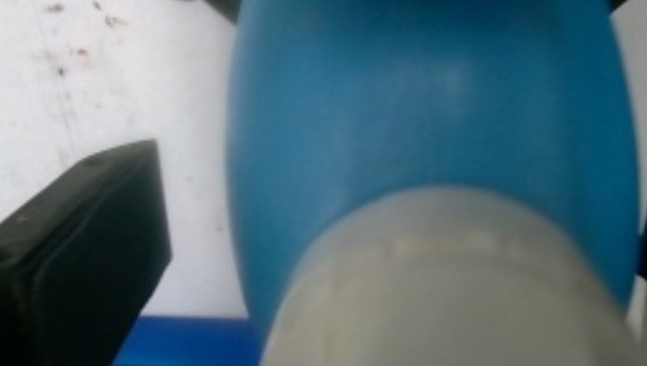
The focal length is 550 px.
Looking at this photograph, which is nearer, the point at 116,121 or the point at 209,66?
the point at 209,66

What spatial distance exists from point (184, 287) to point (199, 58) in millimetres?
133

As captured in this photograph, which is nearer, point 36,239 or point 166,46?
point 36,239

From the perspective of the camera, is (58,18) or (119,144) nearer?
(58,18)

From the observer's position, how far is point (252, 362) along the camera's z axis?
0.942ft

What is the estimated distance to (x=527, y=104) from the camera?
0.07 meters

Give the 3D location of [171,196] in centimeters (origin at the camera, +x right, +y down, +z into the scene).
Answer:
(-8.2, 0.7, 30.0)

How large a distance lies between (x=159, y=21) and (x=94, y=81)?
1.96 inches

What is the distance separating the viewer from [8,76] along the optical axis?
0.29 metres

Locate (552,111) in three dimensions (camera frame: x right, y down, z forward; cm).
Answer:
(3.1, -1.0, 7.1)

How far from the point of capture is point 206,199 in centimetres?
29.7

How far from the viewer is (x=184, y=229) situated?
0.31 m

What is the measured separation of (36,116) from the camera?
0.30 m

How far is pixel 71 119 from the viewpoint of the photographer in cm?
29.3

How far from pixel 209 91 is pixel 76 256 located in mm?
208

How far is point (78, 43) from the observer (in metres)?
0.28

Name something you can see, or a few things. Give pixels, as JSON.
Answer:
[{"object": "smooth blue egg-shaped plastic bottle", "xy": [432, 124]}]
